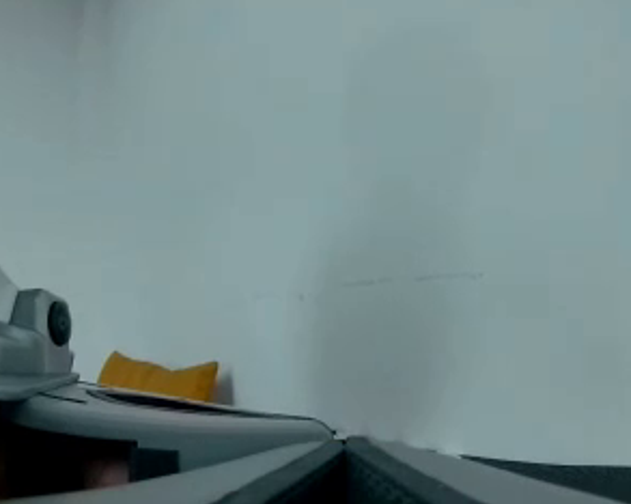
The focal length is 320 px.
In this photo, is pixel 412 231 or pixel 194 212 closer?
pixel 412 231

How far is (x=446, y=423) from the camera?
45.9cm

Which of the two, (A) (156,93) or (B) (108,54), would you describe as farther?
(B) (108,54)

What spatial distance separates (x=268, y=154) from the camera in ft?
2.10

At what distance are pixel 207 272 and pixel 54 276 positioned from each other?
759 mm

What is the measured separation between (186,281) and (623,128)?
934 mm

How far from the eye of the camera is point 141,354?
106.8 cm

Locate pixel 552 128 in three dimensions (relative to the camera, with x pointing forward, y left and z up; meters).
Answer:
(0.349, -0.302, 0.168)

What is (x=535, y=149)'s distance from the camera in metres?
0.37

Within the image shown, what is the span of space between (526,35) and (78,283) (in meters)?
1.48

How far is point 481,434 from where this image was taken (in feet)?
1.39

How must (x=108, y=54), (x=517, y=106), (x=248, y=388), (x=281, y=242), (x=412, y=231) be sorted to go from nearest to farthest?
(x=517, y=106) < (x=412, y=231) < (x=281, y=242) < (x=248, y=388) < (x=108, y=54)

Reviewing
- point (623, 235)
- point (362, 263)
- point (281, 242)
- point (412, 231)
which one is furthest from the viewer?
point (281, 242)

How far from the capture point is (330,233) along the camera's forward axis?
22.40 inches

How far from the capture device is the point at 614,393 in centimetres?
30.7

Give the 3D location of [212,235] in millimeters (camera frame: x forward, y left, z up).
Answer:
(759, 244, 40)

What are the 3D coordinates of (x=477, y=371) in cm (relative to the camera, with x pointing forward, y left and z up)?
(42.9, -24.0, -17.7)

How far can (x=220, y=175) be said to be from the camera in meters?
0.73

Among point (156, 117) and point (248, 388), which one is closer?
point (248, 388)

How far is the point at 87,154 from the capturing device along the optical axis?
1.25 m

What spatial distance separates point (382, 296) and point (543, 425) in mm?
321

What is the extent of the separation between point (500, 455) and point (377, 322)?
298 millimetres

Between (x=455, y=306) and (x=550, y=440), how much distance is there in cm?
25.2
